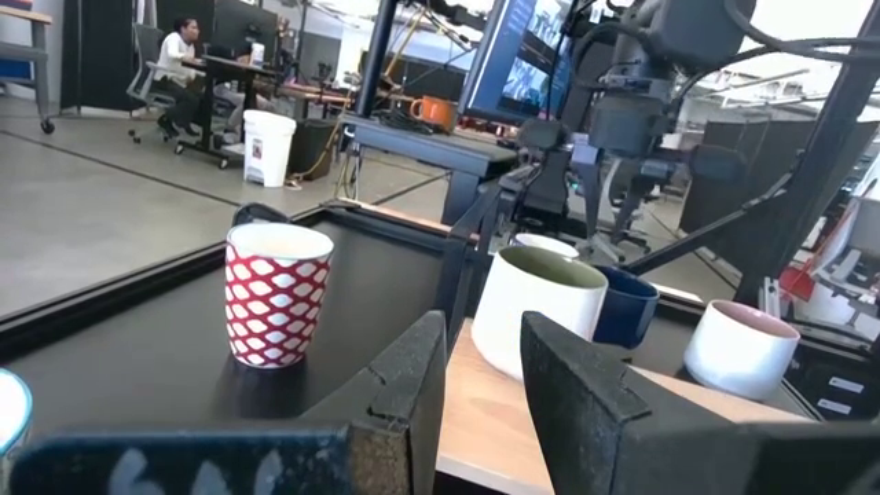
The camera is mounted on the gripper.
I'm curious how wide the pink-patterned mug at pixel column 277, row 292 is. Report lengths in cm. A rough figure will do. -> Just about 8 centimeters.
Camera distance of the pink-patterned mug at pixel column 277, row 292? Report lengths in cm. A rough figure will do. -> Somewhere near 35 centimeters.
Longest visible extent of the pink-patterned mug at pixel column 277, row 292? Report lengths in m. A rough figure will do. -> It's about 0.13 meters long.
